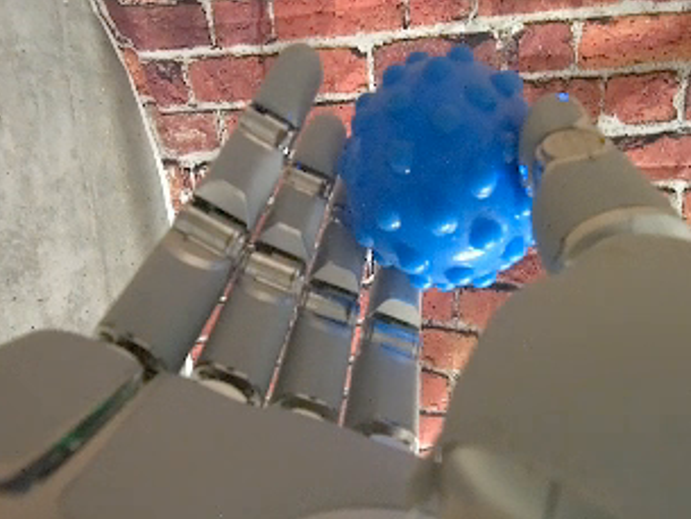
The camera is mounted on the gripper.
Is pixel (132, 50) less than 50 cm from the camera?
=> No
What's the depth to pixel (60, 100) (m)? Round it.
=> 0.59 m from the camera.
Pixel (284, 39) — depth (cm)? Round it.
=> Roughly 74 cm.
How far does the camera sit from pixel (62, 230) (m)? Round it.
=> Pixel (62, 230) sits about 0.59 m away.
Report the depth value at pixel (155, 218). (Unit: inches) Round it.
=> 32 in from the camera.
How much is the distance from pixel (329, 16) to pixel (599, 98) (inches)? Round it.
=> The distance is about 15 in.
